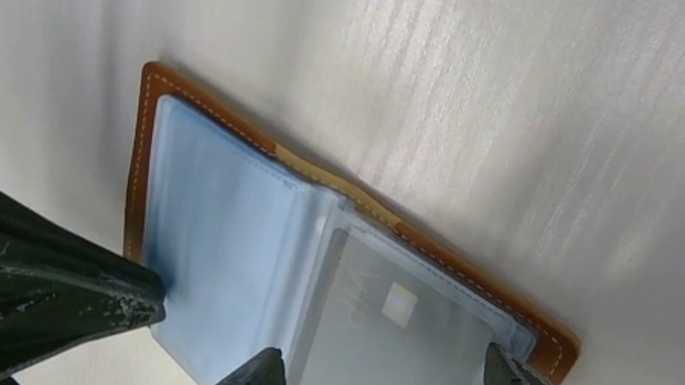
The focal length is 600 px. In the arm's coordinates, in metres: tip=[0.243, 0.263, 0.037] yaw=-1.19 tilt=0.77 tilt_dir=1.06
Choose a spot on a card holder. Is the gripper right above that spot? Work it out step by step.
Card holder: pixel (273, 251)
Going straight down, the gripper lands at: (420, 336)
Gap right in the image ≈ -0.050 m
Gap up in the image ≈ 0.017 m
Image right, in the arm's axes = (cos(yaw), sin(yaw)) = (cos(-1.19), sin(-1.19)) = (0.372, -0.928)
Image up, in the arm's axes = (-sin(yaw), cos(yaw)) = (0.928, 0.372)
Move = gap right * image right + gap up * image up = -0.050 * (0.372, -0.928) + 0.017 * (0.928, 0.372) = (-0.003, 0.053) m
New position = tip + move = (0.243, 0.263) + (-0.003, 0.053) = (0.240, 0.316) m
Distance to move = sqrt((-0.003)^2 + 0.053^2) = 0.053 m
Lined up (within 0.02 m)? 0.053 >= 0.02, so no
